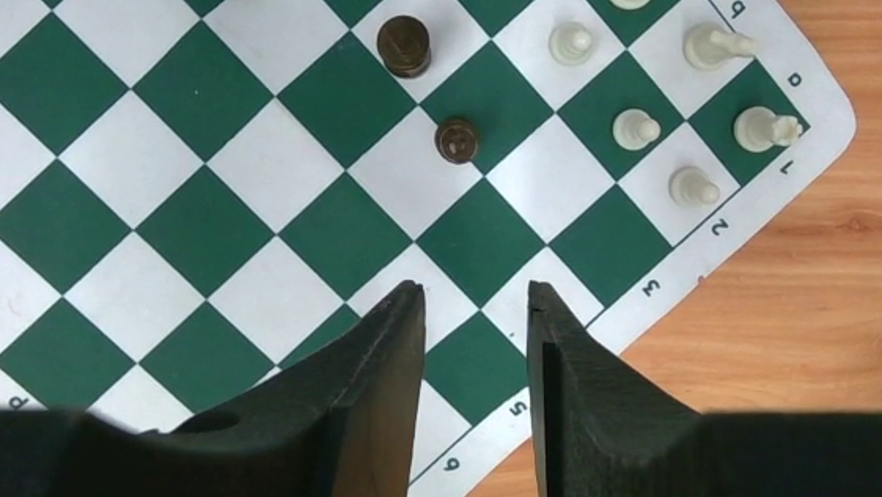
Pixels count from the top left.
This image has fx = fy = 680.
To grasp the green-and-white checked board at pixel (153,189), the jaws have to slide left.
